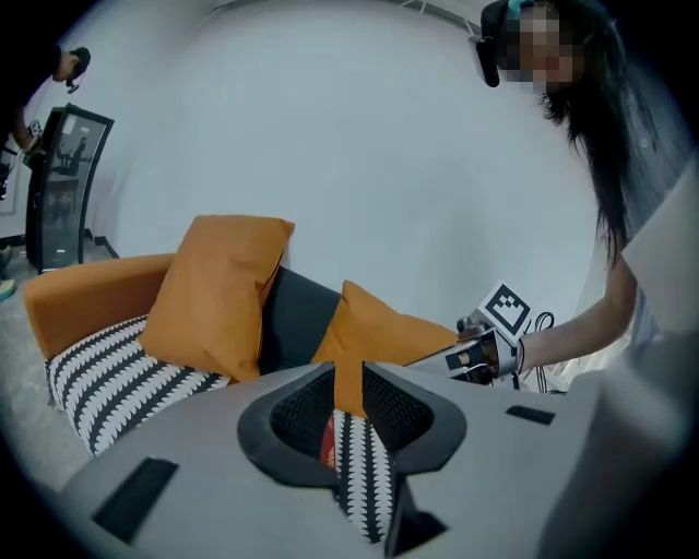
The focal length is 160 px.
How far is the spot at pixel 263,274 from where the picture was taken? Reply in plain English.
The spot at pixel 263,274 lies at roughly 427 millimetres from the camera.
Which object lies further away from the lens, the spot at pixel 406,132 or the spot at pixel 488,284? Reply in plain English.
When the spot at pixel 406,132 and the spot at pixel 488,284 are compared by camera distance, the farther is the spot at pixel 488,284.
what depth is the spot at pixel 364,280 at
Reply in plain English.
The depth of the spot at pixel 364,280 is 600 millimetres.
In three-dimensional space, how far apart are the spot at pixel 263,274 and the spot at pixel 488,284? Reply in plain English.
As the crow flies, the spot at pixel 263,274 to the spot at pixel 488,284 is 863 millimetres.
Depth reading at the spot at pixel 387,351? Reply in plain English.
The z-distance from the camera to the spot at pixel 387,351 is 408 millimetres.
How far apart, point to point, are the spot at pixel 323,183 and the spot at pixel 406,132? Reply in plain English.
Taking depth into account, the spot at pixel 323,183 and the spot at pixel 406,132 are 385 millimetres apart.
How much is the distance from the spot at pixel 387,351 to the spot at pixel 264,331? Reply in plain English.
A straight line from the spot at pixel 387,351 to the spot at pixel 264,331 would be 401 millimetres long.
